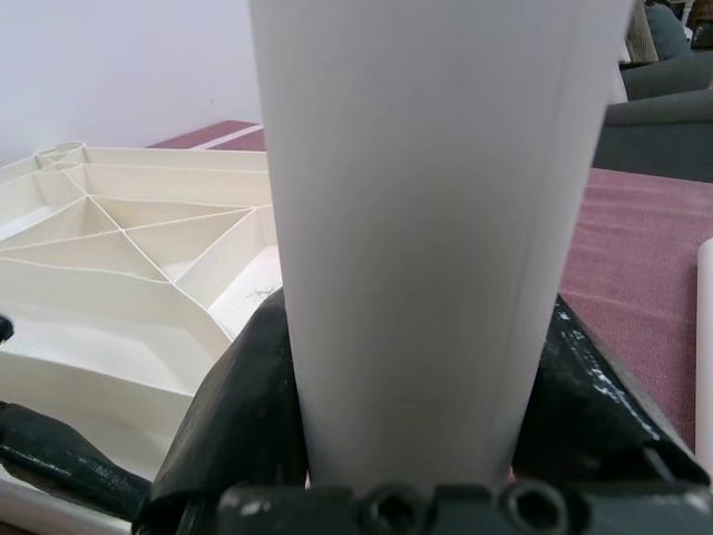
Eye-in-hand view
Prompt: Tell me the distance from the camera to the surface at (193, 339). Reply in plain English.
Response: The surface at (193, 339) lies at roughly 22.9 cm from the camera.

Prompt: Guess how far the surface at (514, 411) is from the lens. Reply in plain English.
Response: From the lens, the surface at (514, 411) is about 6.0 cm away.

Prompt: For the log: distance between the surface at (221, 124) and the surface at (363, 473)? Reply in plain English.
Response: The surface at (221, 124) and the surface at (363, 473) sit about 77.3 cm from each other.

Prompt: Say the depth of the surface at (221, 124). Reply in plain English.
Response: The surface at (221, 124) appears at a camera distance of 75.4 cm.

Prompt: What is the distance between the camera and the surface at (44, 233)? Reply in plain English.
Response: Measured from the camera, the surface at (44, 233) is 34.5 cm away.

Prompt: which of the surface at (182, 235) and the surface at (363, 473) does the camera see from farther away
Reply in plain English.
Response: Between the surface at (182, 235) and the surface at (363, 473), the greater distance from the camera belongs to the surface at (182, 235).

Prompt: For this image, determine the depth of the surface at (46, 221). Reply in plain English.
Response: Along the camera's viewing axis, the surface at (46, 221) is 34.9 cm out.

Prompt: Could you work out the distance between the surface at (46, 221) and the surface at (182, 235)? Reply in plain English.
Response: The Euclidean distance from the surface at (46, 221) to the surface at (182, 235) measures 12.8 cm.

